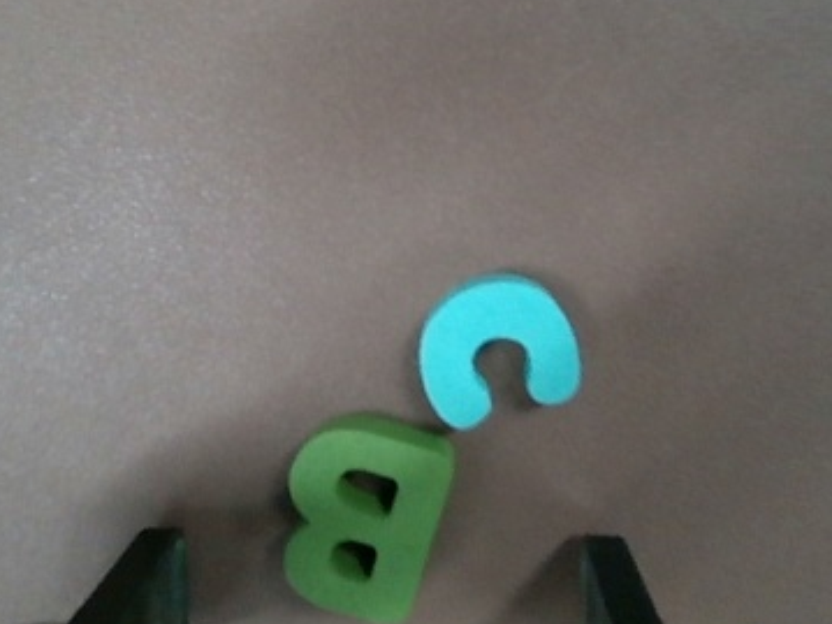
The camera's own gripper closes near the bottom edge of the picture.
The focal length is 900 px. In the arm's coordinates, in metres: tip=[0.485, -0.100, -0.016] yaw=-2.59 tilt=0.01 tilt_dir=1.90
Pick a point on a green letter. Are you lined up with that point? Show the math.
Green letter: at (362, 546)
Where the gripper would land: (381, 595)
Gap right in the image ≈ -0.002 m
Gap up in the image ≈ 0.014 m
Image right, in the arm's axes = (cos(yaw), sin(yaw)) = (cos(-2.59), sin(-2.59)) = (-0.852, -0.524)
Image up, in the arm's axes = (-sin(yaw), cos(yaw)) = (0.524, -0.852)
Move = gap right * image right + gap up * image up = -0.002 * (-0.852, -0.524) + 0.014 * (0.524, -0.852) = (0.009, -0.011) m
New position = tip + move = (0.485, -0.100) + (0.009, -0.011) = (0.494, -0.111) m
Distance to move = sqrt(0.009^2 + (-0.011)^2) = 0.014 m
Lined up (within 0.02 m)? 0.014 < 0.02, so yes
